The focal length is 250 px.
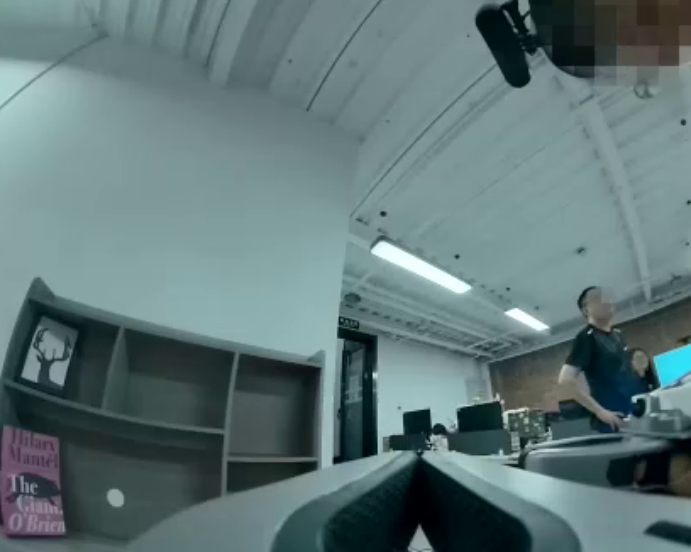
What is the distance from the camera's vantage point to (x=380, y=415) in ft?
11.65

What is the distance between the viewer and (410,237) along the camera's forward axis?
2598 millimetres

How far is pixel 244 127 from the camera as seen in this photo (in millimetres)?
1334

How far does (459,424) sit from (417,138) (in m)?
2.87

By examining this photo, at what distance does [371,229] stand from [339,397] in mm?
2988

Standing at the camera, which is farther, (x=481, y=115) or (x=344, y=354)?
(x=344, y=354)

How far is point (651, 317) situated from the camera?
2.23 meters

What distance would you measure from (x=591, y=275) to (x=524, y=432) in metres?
2.50

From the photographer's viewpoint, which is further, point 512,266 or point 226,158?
point 512,266

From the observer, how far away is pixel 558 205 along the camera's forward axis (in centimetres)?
190.5

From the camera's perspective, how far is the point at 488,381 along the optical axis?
4.28 m

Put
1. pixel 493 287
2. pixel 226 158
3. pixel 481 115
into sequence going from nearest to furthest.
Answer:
pixel 226 158 < pixel 481 115 < pixel 493 287

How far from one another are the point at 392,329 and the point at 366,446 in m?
1.90

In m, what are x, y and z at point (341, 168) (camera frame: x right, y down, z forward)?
(-0.042, -0.656, 1.569)

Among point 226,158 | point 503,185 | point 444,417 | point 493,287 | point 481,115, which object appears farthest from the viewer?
point 444,417

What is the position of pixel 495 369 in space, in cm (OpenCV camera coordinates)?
(294.5, 183.7, 423.6)

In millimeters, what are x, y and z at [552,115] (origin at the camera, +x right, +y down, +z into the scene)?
(1354, -1233, 1331)

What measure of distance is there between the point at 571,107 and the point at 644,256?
226.1 cm

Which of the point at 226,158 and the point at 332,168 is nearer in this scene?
the point at 226,158

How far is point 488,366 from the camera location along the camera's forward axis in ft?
14.83

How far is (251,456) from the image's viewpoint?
0.58m

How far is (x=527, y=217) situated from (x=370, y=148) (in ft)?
5.34

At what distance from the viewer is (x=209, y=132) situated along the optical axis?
1198 mm
